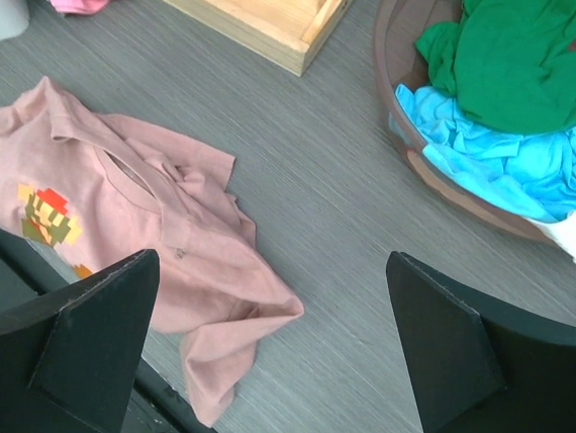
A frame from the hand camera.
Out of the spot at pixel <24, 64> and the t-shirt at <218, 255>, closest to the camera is the t-shirt at <218, 255>.
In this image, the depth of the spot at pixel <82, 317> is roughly 91 millimeters.
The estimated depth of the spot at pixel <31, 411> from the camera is 74 millimeters.
